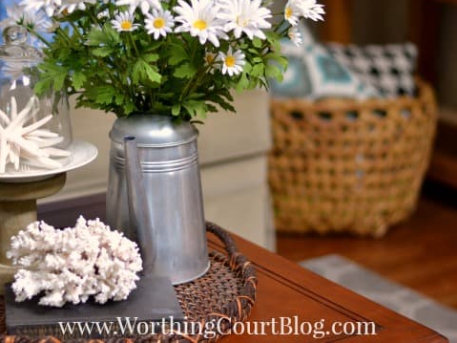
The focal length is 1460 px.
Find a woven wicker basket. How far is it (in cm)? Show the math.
Position in the image: (350, 161)
Endpoints: (272, 190), (434, 131)
Apparent span = √((434 - 272)² + (190 - 131)²) = 172 px
Actual span ≈ 42.9 cm
Distance = focal length × actual span / apparent span = 1460 × 42.9 / 172 = 364.2 cm
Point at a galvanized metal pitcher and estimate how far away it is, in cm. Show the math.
Position in the image: (161, 193)
Endpoints: (140, 115), (184, 281)
Apparent span = √((184 - 140)² + (281 - 115)²) = 172 px
Actual span ≈ 23.7 cm
Distance = focal length × actual span / apparent span = 1460 × 23.7 / 172 = 201.2 cm
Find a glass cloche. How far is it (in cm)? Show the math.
Position in the image: (13, 113)
Endpoints: (4, 31), (23, 172)
Apparent span = √((23 - 4)² + (172 - 31)²) = 142 px
Actual span ≈ 20.2 cm
Distance = focal length × actual span / apparent span = 1460 × 20.2 / 142 = 207.7 cm
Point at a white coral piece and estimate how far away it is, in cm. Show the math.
Position in the image: (73, 263)
Endpoints: (7, 255), (141, 265)
Apparent span = √((141 - 7)² + (265 - 255)²) = 134 px
Actual span ≈ 17.5 cm
Distance = focal length × actual span / apparent span = 1460 × 17.5 / 134 = 190.7 cm
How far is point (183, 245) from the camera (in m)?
2.035
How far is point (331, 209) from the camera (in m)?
3.655
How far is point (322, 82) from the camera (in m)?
3.712
